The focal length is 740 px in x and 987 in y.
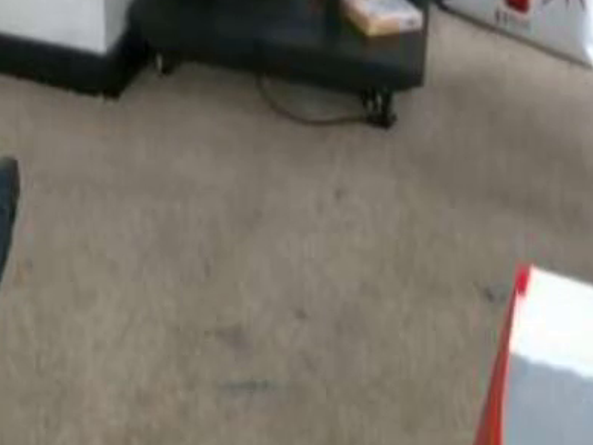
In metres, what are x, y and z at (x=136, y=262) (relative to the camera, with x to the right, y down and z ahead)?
(-0.167, 0.032, 0.768)

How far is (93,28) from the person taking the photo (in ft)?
3.181

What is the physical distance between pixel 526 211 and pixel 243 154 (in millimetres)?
351

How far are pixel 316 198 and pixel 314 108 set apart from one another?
7.06 inches

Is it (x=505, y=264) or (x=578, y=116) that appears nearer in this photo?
(x=505, y=264)

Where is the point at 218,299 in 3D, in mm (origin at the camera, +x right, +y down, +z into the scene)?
(-79, 58, 744)

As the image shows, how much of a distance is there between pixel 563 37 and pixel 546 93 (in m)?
0.128

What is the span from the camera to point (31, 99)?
0.977 meters

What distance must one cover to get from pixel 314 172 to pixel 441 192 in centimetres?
15.6

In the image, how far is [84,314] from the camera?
0.705 meters

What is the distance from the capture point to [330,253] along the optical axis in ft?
2.679

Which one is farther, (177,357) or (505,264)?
(505,264)

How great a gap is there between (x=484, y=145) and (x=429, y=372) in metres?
0.384

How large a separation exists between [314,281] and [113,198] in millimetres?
245

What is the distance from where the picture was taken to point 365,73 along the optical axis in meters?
0.986

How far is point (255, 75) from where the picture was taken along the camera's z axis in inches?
42.96

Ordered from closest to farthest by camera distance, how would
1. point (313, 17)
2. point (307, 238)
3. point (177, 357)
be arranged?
point (177, 357), point (307, 238), point (313, 17)

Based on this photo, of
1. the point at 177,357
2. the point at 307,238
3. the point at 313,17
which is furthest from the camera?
the point at 313,17

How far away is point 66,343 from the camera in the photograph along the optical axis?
0.677 m

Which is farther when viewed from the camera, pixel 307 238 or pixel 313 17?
pixel 313 17

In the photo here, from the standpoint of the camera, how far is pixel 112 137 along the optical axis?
93.0 cm

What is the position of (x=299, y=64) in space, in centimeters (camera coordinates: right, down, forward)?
(0.3, -16.0, 99.8)

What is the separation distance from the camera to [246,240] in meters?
0.813
